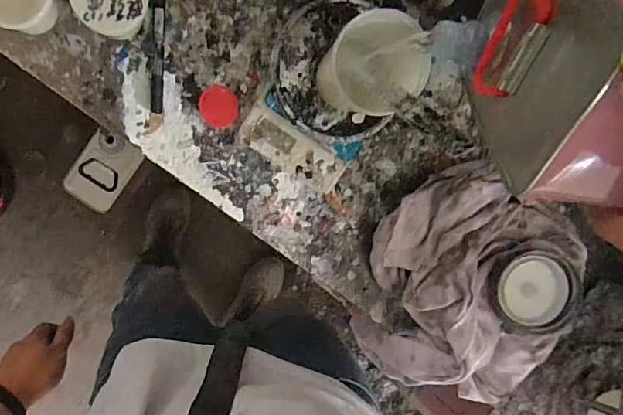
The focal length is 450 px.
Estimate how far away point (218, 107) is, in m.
0.509
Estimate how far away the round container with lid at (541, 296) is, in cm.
54.1
